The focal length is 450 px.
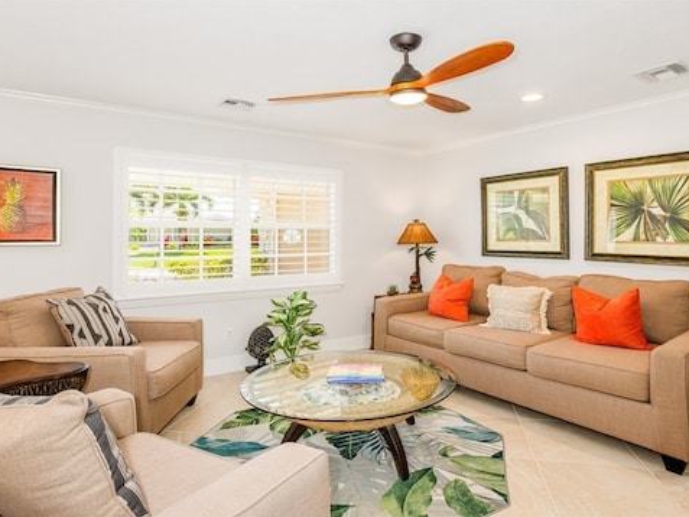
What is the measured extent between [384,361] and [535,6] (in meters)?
2.12

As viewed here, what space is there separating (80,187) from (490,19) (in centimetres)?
320

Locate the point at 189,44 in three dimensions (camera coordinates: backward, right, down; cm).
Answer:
(-252, -85, -118)

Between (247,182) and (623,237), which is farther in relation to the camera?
(247,182)

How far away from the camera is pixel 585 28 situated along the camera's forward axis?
2269mm

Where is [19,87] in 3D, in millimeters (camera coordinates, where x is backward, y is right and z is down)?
(-3238, -2256, -1191)

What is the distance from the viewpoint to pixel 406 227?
5.12 metres

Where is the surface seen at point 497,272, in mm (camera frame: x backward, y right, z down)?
(-4218, 1448, 130)

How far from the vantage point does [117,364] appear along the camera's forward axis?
8.13 feet

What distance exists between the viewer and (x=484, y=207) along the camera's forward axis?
4678mm

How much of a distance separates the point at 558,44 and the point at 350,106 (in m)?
1.62

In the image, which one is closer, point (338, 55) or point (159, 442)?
point (159, 442)

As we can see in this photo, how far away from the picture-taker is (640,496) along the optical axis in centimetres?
218

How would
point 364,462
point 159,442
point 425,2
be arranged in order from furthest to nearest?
point 364,462 > point 425,2 > point 159,442

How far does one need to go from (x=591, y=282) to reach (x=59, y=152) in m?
4.21

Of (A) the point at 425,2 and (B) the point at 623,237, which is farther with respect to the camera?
(B) the point at 623,237

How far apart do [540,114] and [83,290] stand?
12.9 feet

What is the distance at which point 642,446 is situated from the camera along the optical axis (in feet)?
8.48

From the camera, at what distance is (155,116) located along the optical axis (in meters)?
3.89

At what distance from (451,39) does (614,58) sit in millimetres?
1062

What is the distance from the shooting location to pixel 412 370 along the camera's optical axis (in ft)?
8.97

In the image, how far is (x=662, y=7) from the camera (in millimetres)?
2066

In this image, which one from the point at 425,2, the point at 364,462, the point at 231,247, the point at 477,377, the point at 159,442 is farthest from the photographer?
the point at 231,247
